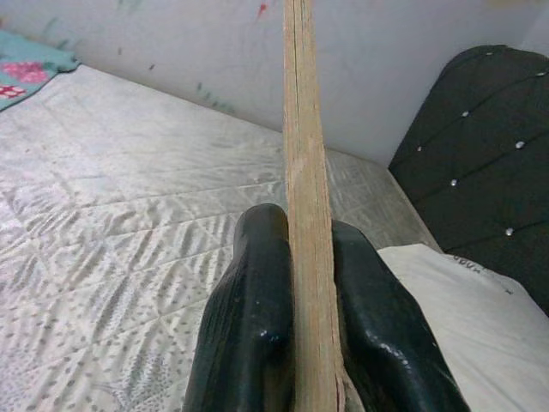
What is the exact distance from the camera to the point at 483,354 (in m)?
0.500

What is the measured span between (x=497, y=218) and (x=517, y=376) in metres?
0.510

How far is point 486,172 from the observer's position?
0.945 m

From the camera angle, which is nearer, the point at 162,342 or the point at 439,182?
the point at 162,342

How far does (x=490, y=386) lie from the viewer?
46.0 centimetres

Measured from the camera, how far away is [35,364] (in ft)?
1.357

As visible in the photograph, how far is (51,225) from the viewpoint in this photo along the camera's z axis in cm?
59.5

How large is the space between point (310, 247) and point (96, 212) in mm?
689

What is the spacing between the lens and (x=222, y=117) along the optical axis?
1314 mm

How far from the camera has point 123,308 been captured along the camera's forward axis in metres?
0.513

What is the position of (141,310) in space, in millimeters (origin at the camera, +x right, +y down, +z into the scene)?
(-205, 158, 520)

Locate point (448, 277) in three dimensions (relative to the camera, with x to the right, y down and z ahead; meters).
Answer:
(0.321, 0.138, 0.658)

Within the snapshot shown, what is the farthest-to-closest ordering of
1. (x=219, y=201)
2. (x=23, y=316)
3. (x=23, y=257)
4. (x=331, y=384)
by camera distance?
(x=219, y=201) > (x=23, y=257) > (x=23, y=316) > (x=331, y=384)

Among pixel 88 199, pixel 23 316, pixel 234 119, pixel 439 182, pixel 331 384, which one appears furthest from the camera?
pixel 234 119

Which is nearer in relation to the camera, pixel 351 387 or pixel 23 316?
pixel 351 387

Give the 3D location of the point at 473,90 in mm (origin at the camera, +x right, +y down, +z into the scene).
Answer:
(612, -359, 1093)

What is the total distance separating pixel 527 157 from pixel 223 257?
76.2cm

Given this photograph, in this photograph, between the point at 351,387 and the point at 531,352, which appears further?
the point at 531,352

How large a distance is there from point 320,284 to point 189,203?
748 millimetres

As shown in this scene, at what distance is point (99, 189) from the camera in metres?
0.719

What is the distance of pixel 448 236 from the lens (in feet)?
3.334

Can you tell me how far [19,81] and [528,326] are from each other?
52.00 inches

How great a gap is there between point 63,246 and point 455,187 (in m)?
1.012
